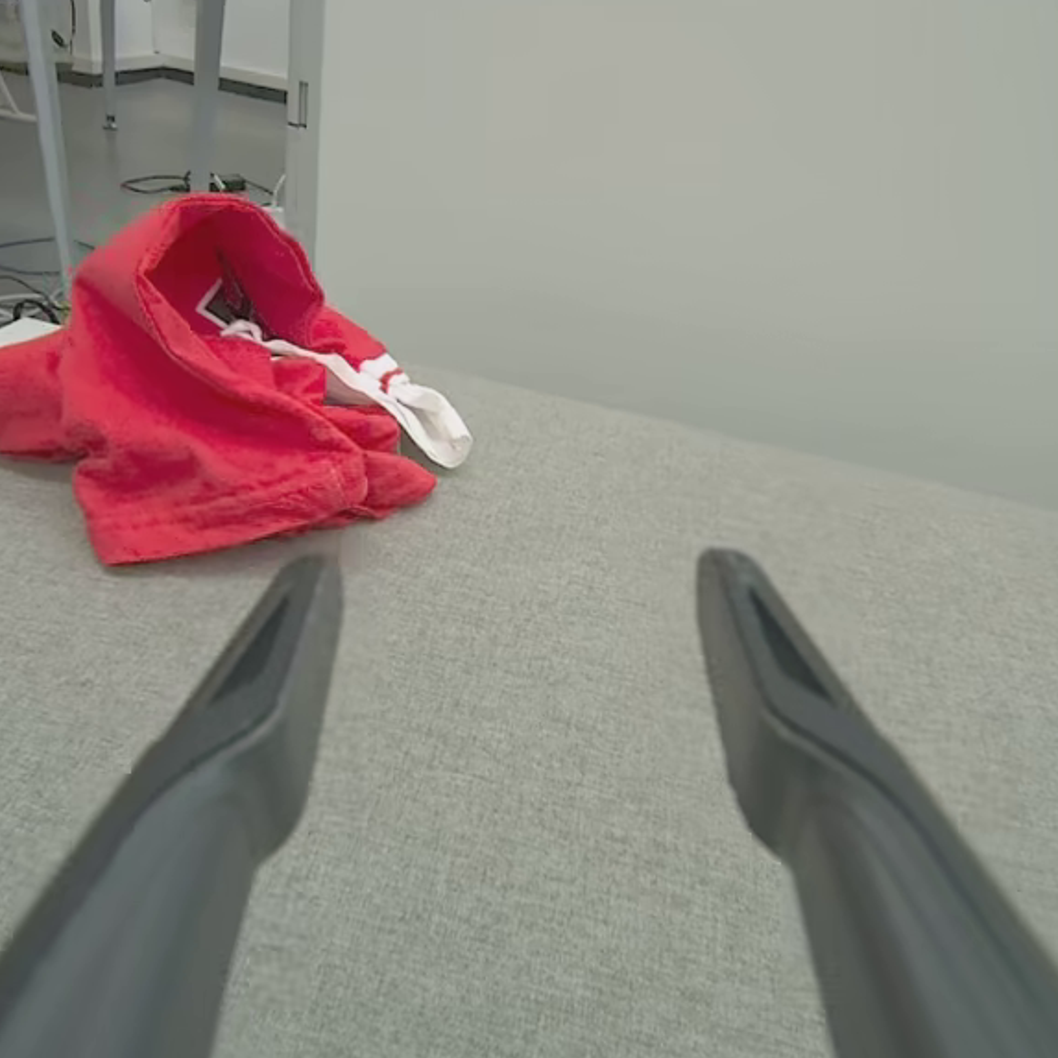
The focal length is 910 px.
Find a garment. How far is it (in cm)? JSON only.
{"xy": [228, 407], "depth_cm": 31.5}
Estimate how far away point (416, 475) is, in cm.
36.9
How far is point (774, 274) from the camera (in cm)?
66.2
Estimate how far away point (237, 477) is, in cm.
30.8
